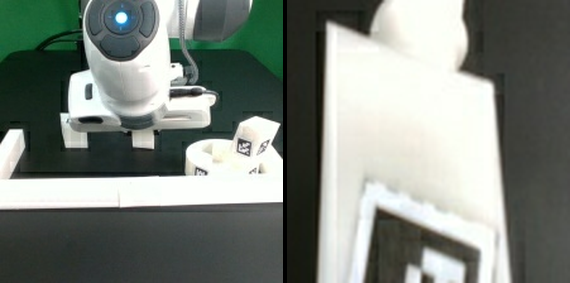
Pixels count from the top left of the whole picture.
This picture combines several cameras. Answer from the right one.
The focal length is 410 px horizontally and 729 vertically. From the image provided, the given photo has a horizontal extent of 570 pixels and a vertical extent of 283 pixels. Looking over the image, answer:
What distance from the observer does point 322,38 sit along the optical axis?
5.15 inches

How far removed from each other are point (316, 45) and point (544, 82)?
0.073 metres

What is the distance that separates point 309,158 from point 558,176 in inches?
2.90

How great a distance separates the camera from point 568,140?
0.436 feet

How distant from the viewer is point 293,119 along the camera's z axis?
12.1cm

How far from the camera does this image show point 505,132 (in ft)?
0.427

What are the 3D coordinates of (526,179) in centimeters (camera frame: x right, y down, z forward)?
(2.9, 0.6, 12.6)

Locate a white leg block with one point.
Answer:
(414,221)

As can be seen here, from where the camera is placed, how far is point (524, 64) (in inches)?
5.46

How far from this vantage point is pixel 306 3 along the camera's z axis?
0.437ft

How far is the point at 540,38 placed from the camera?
143 millimetres

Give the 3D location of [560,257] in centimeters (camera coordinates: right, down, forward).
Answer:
(3.7, 1.9, 12.1)

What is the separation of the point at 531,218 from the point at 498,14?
0.137ft

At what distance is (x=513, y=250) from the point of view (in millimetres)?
119

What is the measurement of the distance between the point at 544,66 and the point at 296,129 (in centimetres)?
7.9
